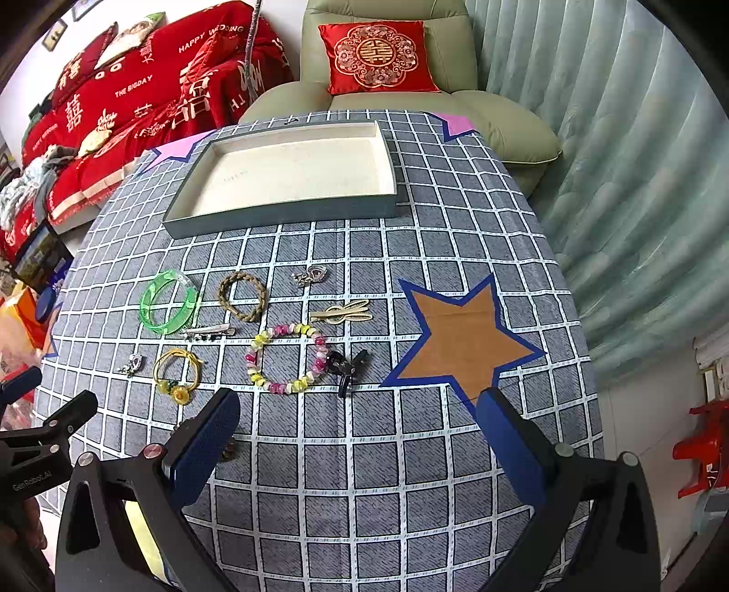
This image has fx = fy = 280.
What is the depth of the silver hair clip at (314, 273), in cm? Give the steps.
Physical span ≈ 3.4 cm
Edges: (293, 281), (327, 270)
Span in pixels = √((327 − 293)² + (281 − 270)²) = 36 px
Distance from the camera = focal length × physical span ÷ span in pixels = 280 × 3.4 ÷ 36 = 26.4 cm
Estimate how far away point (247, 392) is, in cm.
21.7
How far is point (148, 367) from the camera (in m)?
0.22
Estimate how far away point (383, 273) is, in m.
0.27
